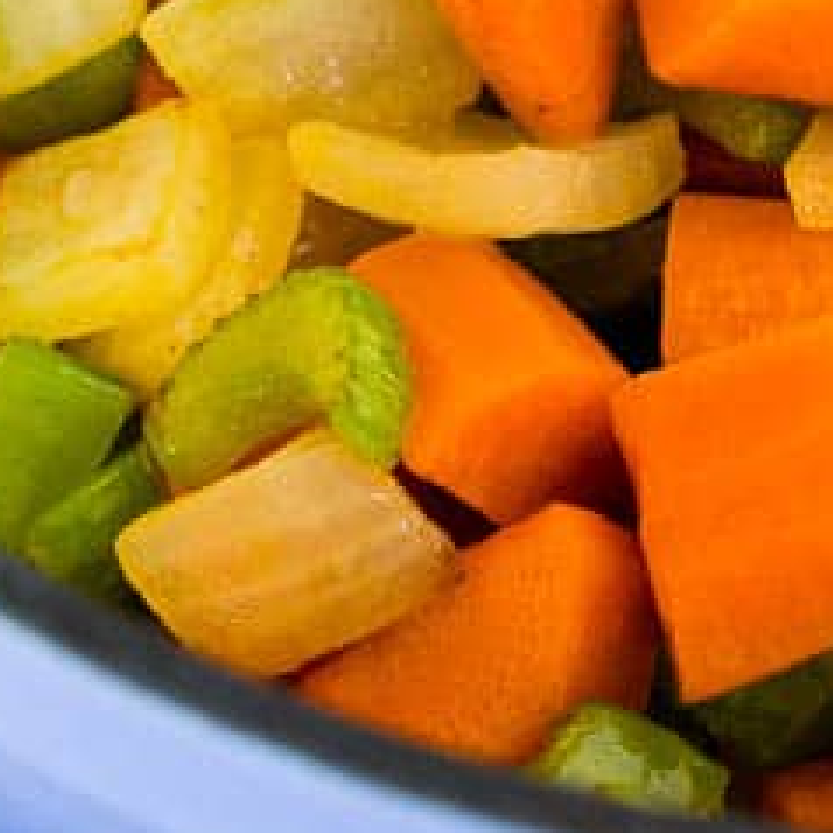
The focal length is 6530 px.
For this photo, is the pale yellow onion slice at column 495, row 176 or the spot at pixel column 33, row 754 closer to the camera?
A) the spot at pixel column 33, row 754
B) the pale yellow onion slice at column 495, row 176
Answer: A)
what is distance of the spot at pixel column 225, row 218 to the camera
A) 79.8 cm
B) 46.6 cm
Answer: B)
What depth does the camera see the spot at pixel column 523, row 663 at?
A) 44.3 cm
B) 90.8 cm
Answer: A)
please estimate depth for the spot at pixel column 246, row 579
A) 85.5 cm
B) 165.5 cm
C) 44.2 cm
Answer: C)
